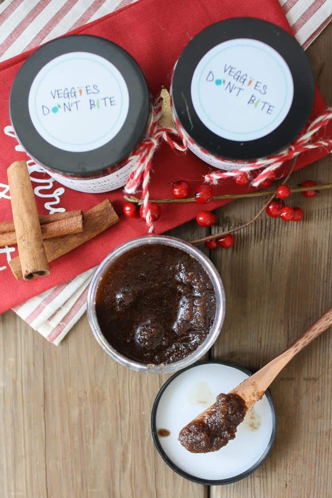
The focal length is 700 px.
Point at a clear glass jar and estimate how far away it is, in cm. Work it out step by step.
Pixel: (208, 271)
Edge pixels: (90, 324), (222, 284)
Size in pixels = √((222 - 90)² + (324 - 284)²) = 138 px
Physical size ≈ 7.6 cm
Depth = focal length × physical size / size in pixels = 700 × 7.6 / 138 = 38.6 cm
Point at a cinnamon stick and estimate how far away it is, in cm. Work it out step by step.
Pixel: (27, 222)
Edge pixels: (17, 160), (36, 276)
Size in pixels = √((36 - 17)² + (276 - 160)²) = 118 px
Physical size ≈ 6.4 cm
Depth = focal length × physical size / size in pixels = 700 × 6.4 / 118 = 38.0 cm
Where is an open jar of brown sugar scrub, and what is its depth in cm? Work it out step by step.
Pixel: (156, 304)
Edge pixels: (89, 323), (222, 284)
Size in pixels = √((222 - 89)² + (323 - 284)²) = 139 px
Physical size ≈ 7.6 cm
Depth = focal length × physical size / size in pixels = 700 × 7.6 / 139 = 38.3 cm
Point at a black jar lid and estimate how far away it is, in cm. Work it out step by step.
Pixel: (243, 89)
Edge pixels: (177, 117), (309, 61)
Size in pixels = √((309 - 177)² + (117 - 61)²) = 143 px
Physical size ≈ 7.2 cm
Depth = focal length × physical size / size in pixels = 700 × 7.2 / 143 = 35.2 cm
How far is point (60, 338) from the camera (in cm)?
41.6
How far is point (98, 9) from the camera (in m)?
0.40
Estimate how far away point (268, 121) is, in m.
0.35
